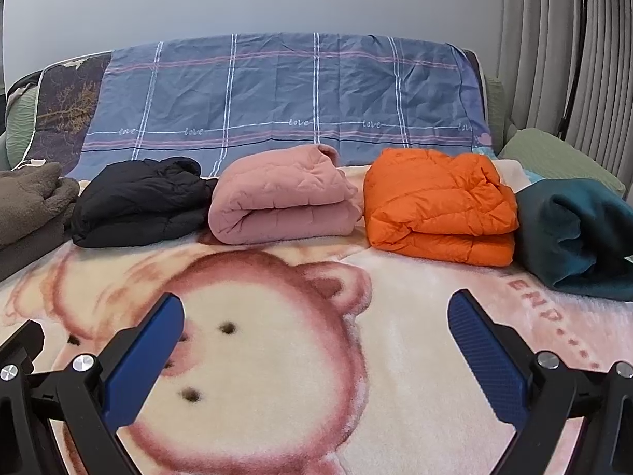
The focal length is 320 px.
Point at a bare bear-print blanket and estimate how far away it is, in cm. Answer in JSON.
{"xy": [318, 402], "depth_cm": 22.3}
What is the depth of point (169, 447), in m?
0.17
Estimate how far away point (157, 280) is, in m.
0.34
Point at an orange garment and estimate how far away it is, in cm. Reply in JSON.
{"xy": [430, 204], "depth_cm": 40.4}
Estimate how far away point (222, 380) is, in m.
0.23
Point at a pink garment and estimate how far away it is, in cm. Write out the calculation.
Location: (283, 194)
Edges: (212, 200), (356, 187)
Size in pixels = sqrt((356 - 212)^2 + (200 - 187)^2) = 145 px
True size ≈ 19.9 cm
Depth = focal length * true size / size in pixels = 320 * 19.9 / 145 = 43.9 cm
